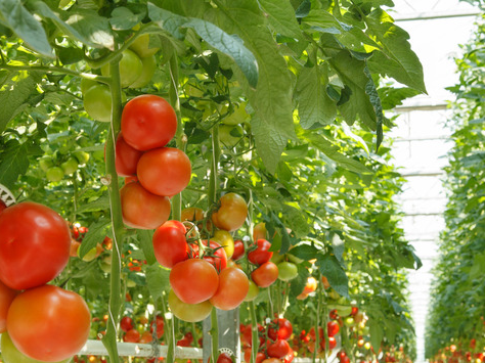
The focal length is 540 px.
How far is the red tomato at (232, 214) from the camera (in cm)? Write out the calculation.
Edges: (230, 192), (230, 231)
Actual size ≈ 6.7 cm
Apparent size = 231 - 192 = 39 px
Depth = focal length * actual size / apparent size = 540 * 6.7 / 39 = 92.8 cm
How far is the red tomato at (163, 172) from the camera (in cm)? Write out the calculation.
Edges: (136, 172), (191, 172)
Actual size ≈ 5.9 cm
Apparent size = 191 - 136 = 55 px
Depth = focal length * actual size / apparent size = 540 * 5.9 / 55 = 57.9 cm
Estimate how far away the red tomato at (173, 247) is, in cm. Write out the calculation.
Edges: (170, 220), (170, 268)
Actual size ≈ 6.2 cm
Apparent size = 268 - 220 = 48 px
Depth = focal length * actual size / apparent size = 540 * 6.2 / 48 = 69.8 cm
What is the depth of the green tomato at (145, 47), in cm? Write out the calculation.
Edges: (138, 36), (152, 55)
Actual size ≈ 2.9 cm
Apparent size = sqrt((152 - 138)^2 + (55 - 36)^2) = 24 px
Depth = focal length * actual size / apparent size = 540 * 2.9 / 24 = 65.2 cm
